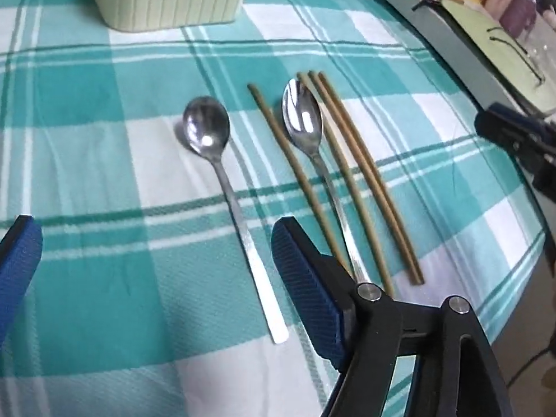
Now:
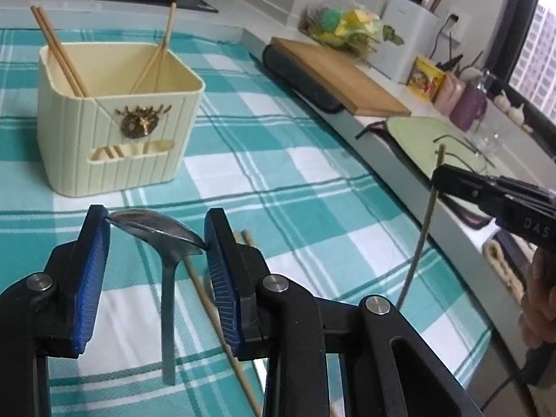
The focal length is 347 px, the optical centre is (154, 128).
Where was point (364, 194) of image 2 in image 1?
[423, 64]
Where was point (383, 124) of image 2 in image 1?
[438, 2]
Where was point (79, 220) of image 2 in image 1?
[137, 51]
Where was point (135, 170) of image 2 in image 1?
[195, 4]
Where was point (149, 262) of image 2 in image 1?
[216, 92]
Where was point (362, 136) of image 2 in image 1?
[419, 8]
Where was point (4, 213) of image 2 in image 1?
[56, 48]
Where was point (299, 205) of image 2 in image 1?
[361, 59]
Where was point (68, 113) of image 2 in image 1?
out of view
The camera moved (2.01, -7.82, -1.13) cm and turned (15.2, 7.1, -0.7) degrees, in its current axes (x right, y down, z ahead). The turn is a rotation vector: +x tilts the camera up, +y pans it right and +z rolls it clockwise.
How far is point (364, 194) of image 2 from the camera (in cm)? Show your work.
Same point in image 1: (423, 64)
Lens distortion: too large to triangulate
Depth ≈ 45.6 cm
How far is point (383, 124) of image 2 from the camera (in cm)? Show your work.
Same point in image 1: (438, 2)
Lens distortion: too large to triangulate
Depth ≈ 51.4 cm
